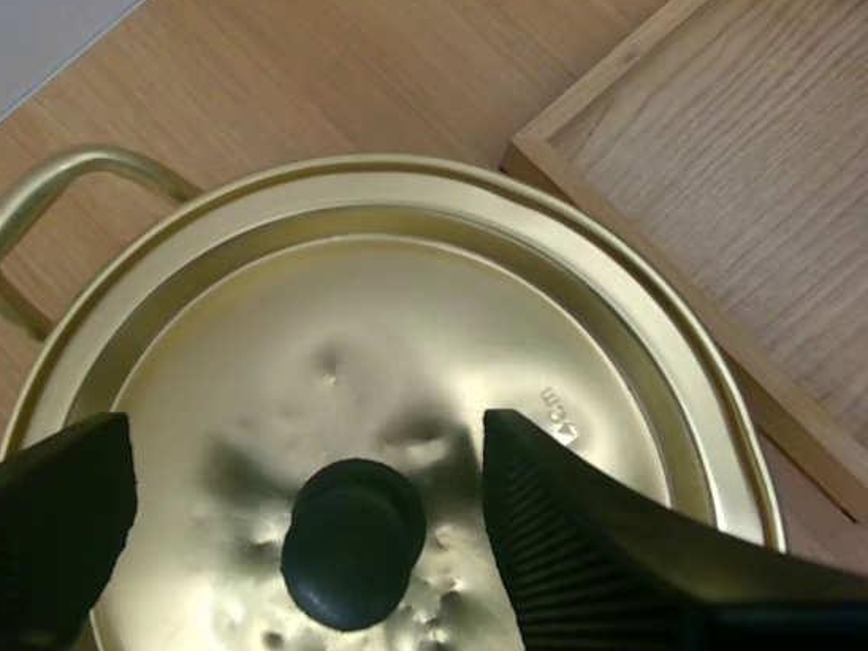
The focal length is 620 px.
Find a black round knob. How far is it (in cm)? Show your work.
Location: (354, 544)
Opposite edges: (325, 626), (379, 462)
Apparent span = sqrt((379 - 325)^2 + (626 - 462)^2) = 173 px
True span: about 3.2 cm
Depth = focal length * true span / apparent span = 620 * 3.2 / 173 = 11.5 cm
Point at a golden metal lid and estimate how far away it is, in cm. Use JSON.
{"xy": [377, 323], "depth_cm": 14.2}
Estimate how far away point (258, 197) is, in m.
0.14
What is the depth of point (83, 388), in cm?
14.2
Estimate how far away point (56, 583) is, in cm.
9.0
